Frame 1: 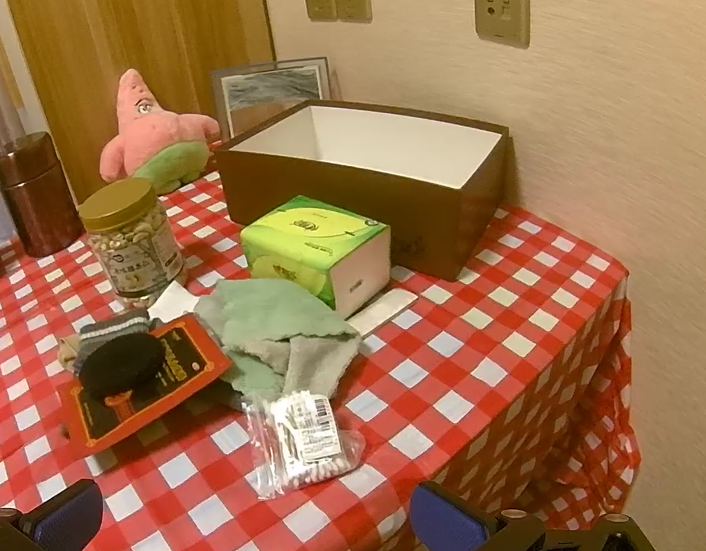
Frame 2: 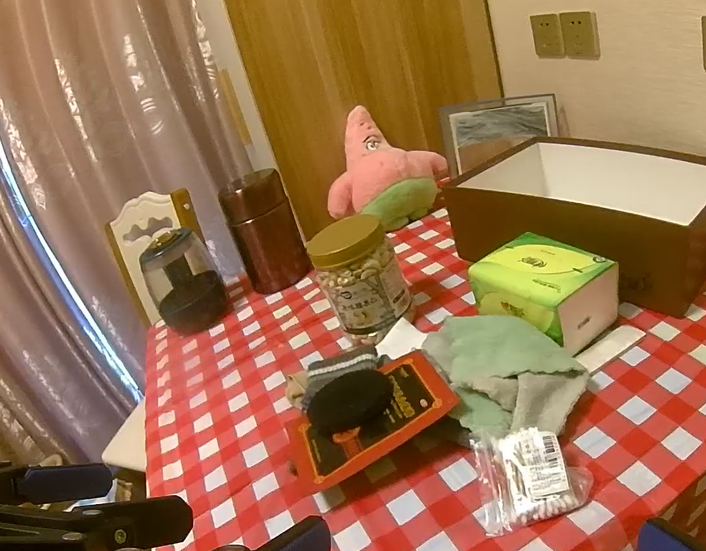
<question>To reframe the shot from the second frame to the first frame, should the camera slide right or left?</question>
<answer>right</answer>
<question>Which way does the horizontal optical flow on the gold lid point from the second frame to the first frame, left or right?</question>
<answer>left</answer>
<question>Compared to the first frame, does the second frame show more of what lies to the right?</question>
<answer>no</answer>
